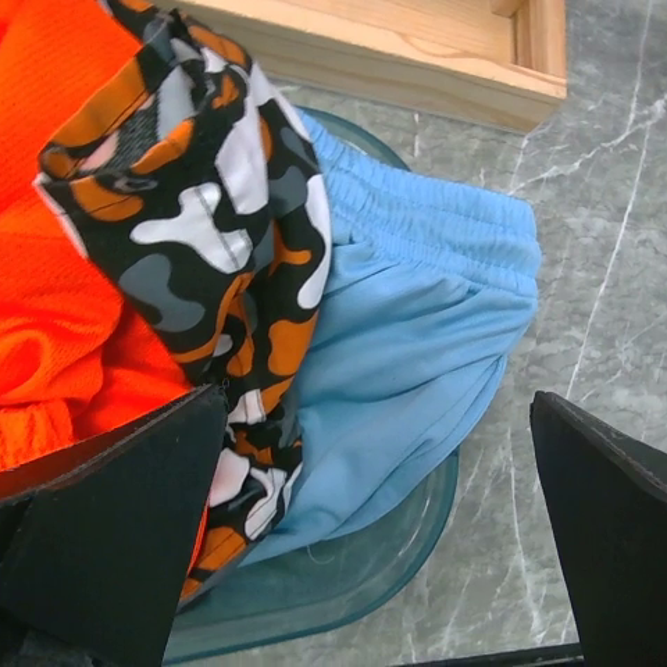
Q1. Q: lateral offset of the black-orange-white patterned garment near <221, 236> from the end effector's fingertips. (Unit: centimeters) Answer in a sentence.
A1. Lining my fingers up with the black-orange-white patterned garment near <221, 236> takes a sideways move of 5.2cm to the left.

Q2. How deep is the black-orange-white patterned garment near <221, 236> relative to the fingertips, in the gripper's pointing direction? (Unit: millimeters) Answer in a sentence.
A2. Counting only the direction the gripper points, the black-orange-white patterned garment near <221, 236> is ahead of the jaw tips by 54mm.

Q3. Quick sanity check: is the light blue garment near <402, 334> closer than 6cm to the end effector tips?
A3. no

